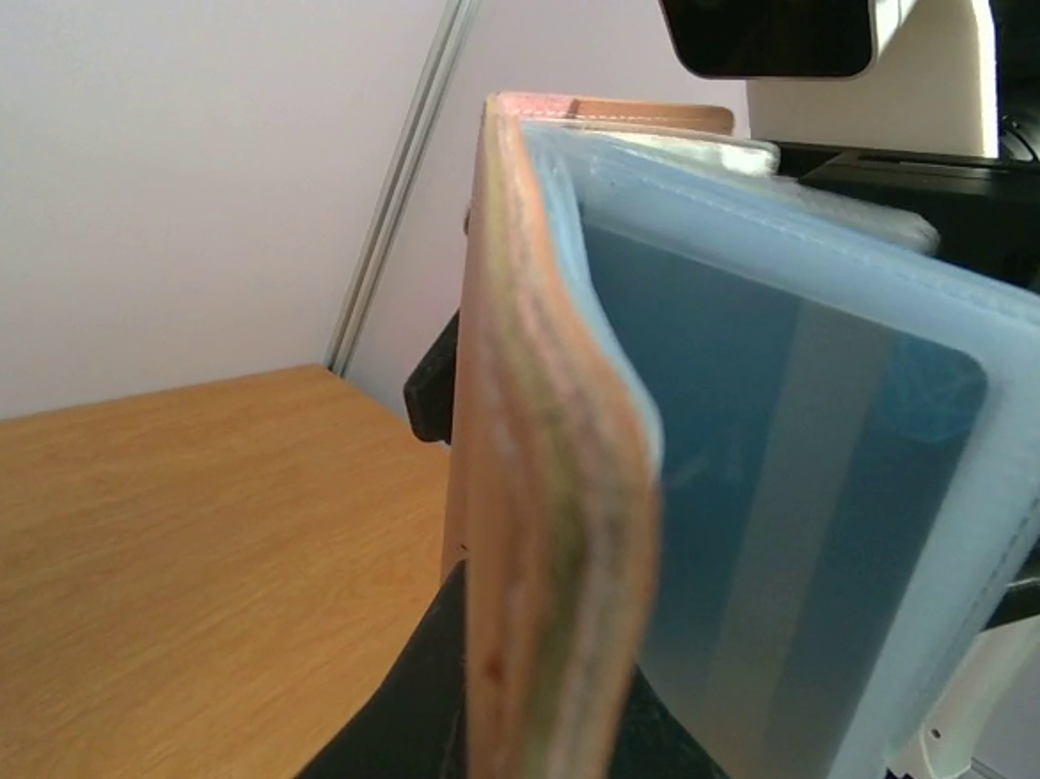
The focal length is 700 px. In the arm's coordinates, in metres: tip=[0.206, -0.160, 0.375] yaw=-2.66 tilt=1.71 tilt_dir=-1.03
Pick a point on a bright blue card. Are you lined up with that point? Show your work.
Bright blue card: pixel (774, 497)
Spot straight below the gripper: (515, 595)
Offset right in the picture ≈ 0.028 m
Offset up in the picture ≈ 0.001 m
Picture right, in the arm's axes = (cos(yaw), sin(yaw)) = (cos(-2.66), sin(-2.66)) = (-0.886, -0.463)
Picture up, in the arm's axes = (-sin(yaw), cos(yaw)) = (0.463, -0.886)
Move = offset right × picture right + offset up × picture up = 0.028 × (-0.886, -0.463) + 0.001 × (0.463, -0.886) = (-0.024, -0.014) m
Target = tip + move = (0.206, -0.160) + (-0.024, -0.014) = (0.182, -0.174) m
Distance to move = √((-0.024)² + (-0.014)²) = 0.028 m
Lined up (within 0.02 m)? 0.028 ≥ 0.02, so no
